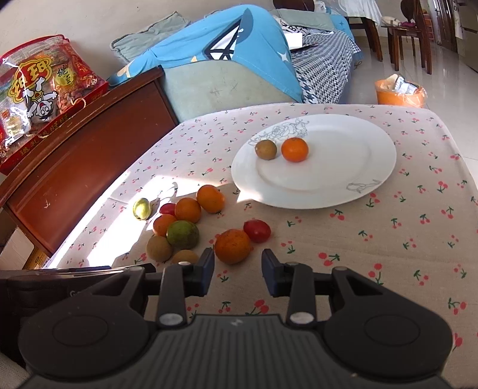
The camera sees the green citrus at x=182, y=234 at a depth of 21.3 cm.
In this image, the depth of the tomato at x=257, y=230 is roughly 19.6 cm.
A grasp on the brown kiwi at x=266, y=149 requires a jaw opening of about 2.9 cm.
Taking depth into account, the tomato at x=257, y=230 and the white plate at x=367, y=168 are 13.7 cm apart.
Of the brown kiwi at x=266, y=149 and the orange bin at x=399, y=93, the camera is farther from the orange bin.
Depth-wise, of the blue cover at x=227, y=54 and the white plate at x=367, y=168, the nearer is the white plate.
